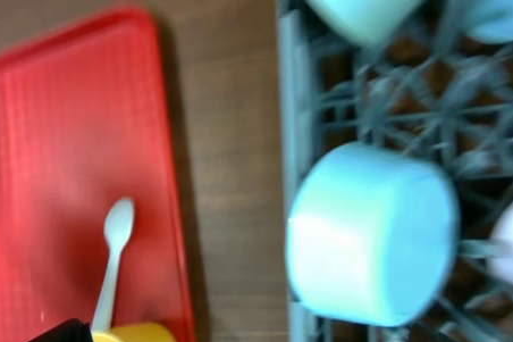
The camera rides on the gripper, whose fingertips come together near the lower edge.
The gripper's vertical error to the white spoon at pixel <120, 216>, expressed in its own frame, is 10cm down.
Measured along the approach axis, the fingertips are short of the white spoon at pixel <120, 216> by 27cm.
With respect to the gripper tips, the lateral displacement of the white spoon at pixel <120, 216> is 13cm to the left.
